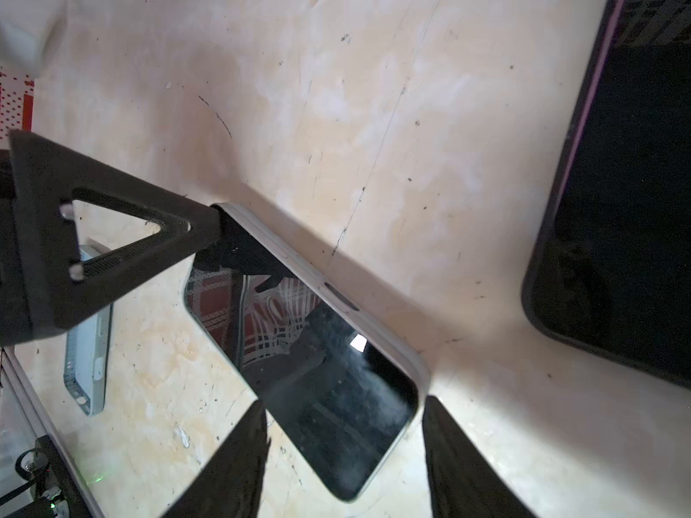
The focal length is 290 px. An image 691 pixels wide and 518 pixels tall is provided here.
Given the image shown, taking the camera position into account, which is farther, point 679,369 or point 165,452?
point 165,452

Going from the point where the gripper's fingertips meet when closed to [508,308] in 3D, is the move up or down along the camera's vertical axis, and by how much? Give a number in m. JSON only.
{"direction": "up", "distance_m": 0.031}

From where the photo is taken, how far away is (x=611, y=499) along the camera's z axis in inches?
3.81

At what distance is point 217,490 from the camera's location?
6.2 cm

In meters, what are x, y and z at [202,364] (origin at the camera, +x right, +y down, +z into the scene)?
(-0.100, 0.069, 0.203)

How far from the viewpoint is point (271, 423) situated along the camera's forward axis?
0.171 meters

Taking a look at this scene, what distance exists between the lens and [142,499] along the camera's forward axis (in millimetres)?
252

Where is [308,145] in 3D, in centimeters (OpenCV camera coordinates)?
(-2.0, -5.6, 15.2)

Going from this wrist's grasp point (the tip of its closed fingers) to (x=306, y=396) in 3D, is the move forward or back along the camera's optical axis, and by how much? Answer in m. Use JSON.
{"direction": "forward", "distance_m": 0.047}

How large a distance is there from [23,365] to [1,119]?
1.070 feet

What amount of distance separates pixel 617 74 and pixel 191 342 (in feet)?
0.818

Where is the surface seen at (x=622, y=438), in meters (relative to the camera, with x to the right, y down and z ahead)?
(0.088, 0.054, 0.095)

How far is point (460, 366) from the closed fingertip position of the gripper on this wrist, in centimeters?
5.4

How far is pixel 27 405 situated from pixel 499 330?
1.993 feet

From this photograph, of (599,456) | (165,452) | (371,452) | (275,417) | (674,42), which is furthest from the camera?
(165,452)

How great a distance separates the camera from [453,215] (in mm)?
117

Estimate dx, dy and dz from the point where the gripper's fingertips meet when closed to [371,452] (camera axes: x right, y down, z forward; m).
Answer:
(0.013, 0.029, 0.031)

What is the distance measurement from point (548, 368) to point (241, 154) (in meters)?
0.182

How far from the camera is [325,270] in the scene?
0.149 meters

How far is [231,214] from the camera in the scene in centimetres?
16.3

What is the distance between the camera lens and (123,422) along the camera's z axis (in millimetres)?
265

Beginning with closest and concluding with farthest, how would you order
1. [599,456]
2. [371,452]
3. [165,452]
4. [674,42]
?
[674,42], [599,456], [371,452], [165,452]

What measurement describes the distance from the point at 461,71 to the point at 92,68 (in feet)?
1.170

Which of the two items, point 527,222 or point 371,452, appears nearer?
point 527,222

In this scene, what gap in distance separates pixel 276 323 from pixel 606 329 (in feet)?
0.427

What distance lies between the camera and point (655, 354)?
8.3 centimetres

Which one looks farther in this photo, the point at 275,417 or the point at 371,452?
the point at 275,417
